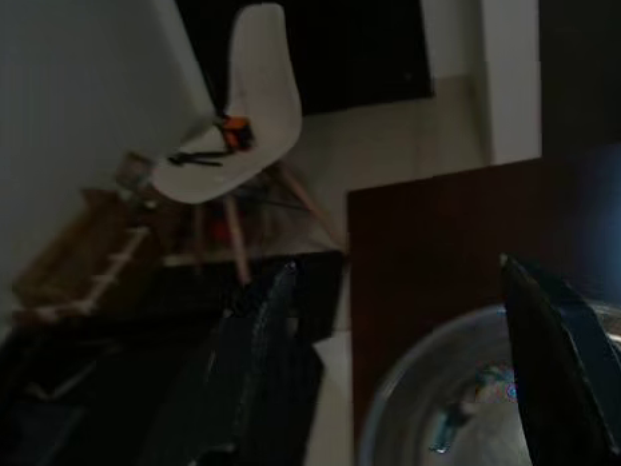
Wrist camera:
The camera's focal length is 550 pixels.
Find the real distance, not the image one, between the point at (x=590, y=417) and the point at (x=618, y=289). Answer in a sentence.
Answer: The point at (x=590, y=417) and the point at (x=618, y=289) are 309 mm apart.
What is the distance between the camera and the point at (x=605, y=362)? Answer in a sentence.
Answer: The distance from the camera to the point at (x=605, y=362) comes out to 74 mm.
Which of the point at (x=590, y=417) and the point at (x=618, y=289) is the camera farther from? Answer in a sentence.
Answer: Of the point at (x=590, y=417) and the point at (x=618, y=289), the one with the larger depth is the point at (x=618, y=289).
